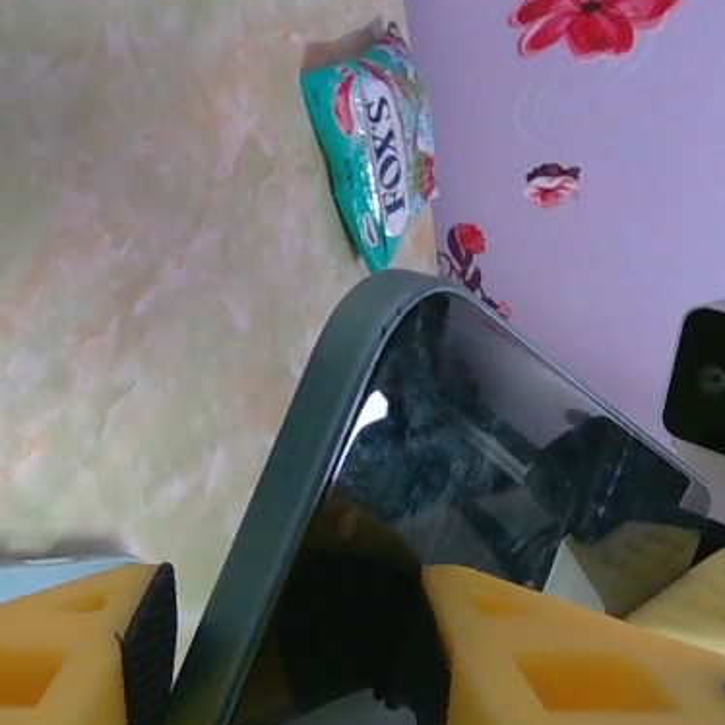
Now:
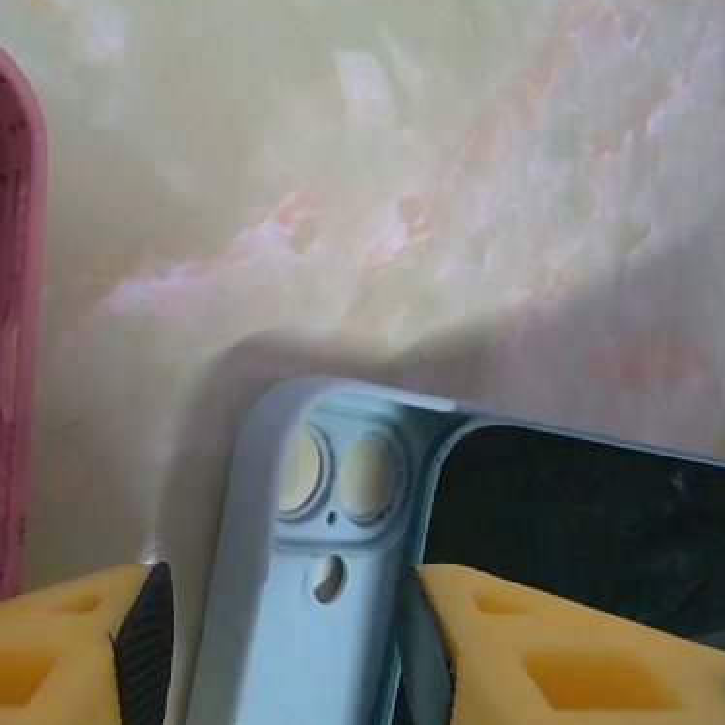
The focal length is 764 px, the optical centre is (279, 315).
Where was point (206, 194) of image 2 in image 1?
out of view
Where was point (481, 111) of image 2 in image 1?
out of view
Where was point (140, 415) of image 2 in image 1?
out of view
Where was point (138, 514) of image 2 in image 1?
out of view
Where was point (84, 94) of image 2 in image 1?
out of view
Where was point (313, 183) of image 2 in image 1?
out of view
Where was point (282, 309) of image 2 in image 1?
out of view
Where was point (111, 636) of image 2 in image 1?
on the gripper
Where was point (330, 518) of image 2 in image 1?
out of view
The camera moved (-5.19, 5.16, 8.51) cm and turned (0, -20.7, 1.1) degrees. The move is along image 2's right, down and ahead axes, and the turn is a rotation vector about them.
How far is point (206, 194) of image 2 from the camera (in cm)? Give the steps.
In image 1: out of view, so can't triangulate
Estimated depth ~ 11.4 cm
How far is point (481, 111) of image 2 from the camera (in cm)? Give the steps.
In image 1: out of view, so can't triangulate
Estimated depth ~ 16.2 cm
